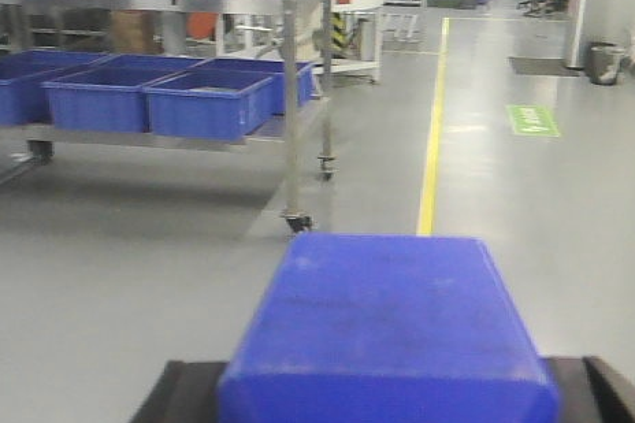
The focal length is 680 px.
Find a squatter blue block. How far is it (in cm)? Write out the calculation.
Pixel: (387, 386)
Edge pixels: (219, 402), (557, 402)
Size in the image = 557 - 219 = 338 px
True size ~ 4.0 cm
Distance from the camera = focal length * true size / size in the image = 680 * 4.0 / 338 = 8.0 cm
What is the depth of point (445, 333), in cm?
8.9
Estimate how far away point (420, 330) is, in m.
0.090
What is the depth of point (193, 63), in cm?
299.6
